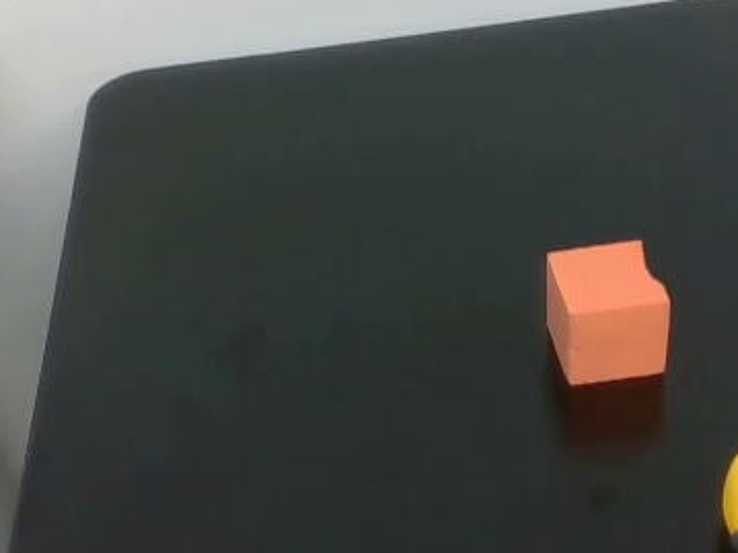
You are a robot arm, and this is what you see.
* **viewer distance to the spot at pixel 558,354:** 20.1 inches
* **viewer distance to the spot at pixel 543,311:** 21.0 inches
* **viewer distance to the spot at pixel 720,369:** 19.6 inches
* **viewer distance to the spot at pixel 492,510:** 17.7 inches
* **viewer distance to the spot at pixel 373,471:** 18.5 inches
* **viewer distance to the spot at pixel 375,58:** 28.5 inches
